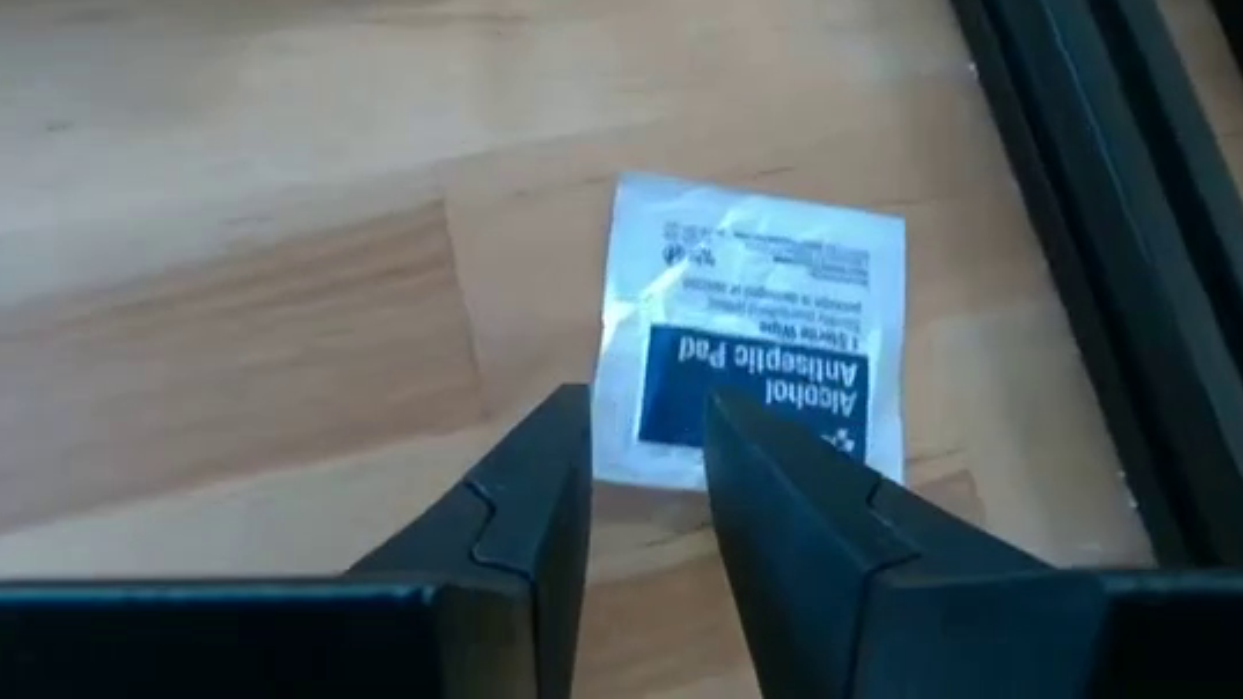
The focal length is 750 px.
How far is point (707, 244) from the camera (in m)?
0.130
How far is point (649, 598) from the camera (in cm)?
11.7
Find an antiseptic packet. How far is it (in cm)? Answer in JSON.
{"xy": [751, 329], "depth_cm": 12.6}
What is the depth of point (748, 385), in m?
0.124
